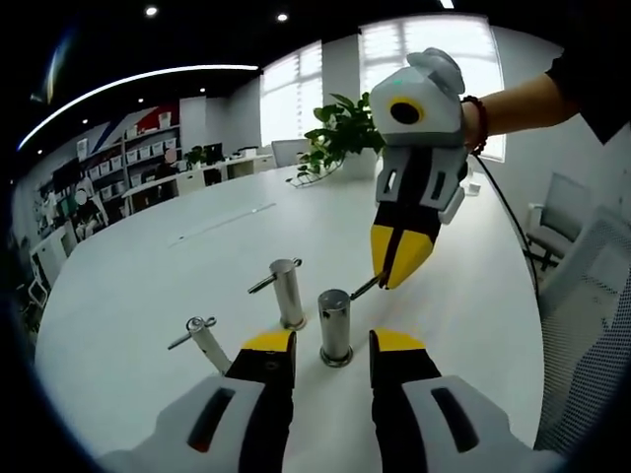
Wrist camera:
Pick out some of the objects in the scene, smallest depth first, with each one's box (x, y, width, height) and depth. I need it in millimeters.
green potted plant: [296, 93, 89, 87], 689 mm
grey mesh chair: [271, 139, 39, 29], 1628 mm
green potted plant: [184, 146, 23, 23], 2631 mm

